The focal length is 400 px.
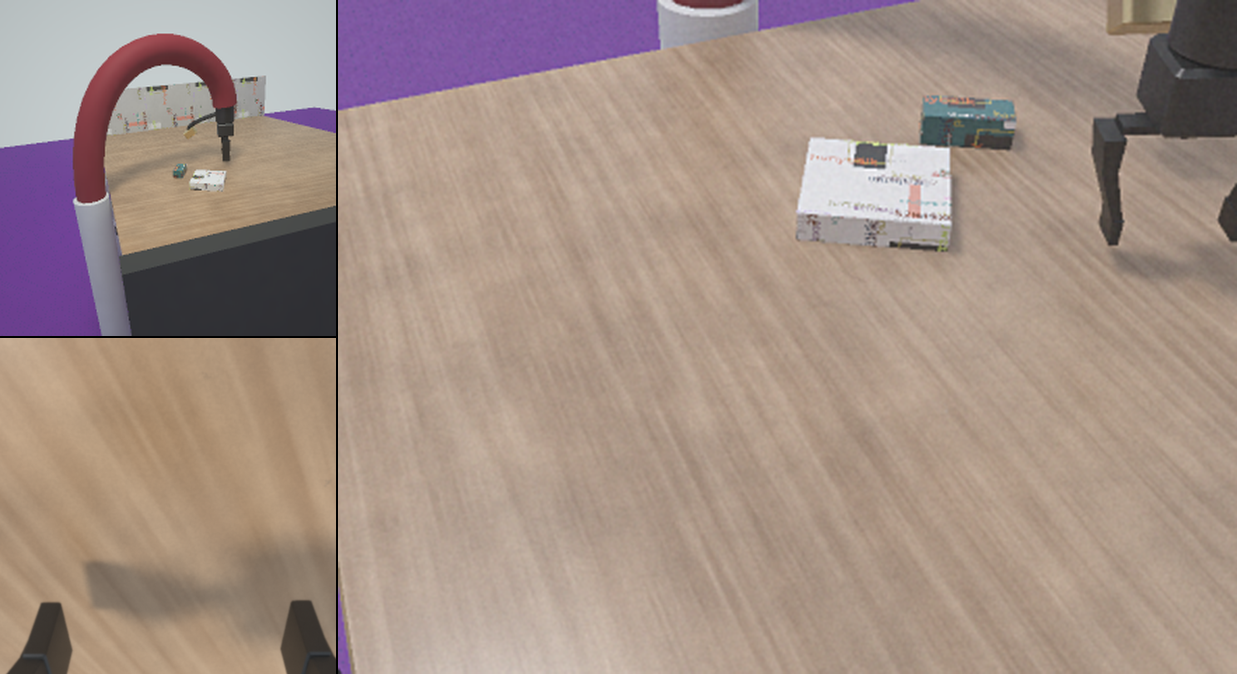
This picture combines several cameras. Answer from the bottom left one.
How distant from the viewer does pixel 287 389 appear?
4.07 inches

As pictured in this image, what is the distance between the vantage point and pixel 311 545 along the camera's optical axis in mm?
136

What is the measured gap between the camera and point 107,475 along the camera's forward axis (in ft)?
0.385

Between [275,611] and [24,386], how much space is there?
4.72 inches

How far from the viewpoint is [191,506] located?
0.411ft

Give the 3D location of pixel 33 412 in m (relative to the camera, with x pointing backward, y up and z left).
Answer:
(-0.105, 0.025, 0.036)

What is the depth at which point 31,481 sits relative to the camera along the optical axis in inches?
4.65

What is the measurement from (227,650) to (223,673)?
0.017 meters

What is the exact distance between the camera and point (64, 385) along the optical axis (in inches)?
3.99

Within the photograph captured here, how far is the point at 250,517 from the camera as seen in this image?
12.9 centimetres

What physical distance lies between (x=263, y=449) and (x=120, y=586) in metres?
0.071

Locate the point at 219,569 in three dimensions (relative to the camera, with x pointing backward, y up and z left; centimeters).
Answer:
(-14.2, -2.2, -1.8)

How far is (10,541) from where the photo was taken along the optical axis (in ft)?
0.432

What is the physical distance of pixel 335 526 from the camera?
0.132 meters

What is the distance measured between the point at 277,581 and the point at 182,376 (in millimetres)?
84

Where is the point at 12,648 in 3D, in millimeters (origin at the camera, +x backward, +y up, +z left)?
(-166, -58, 63)
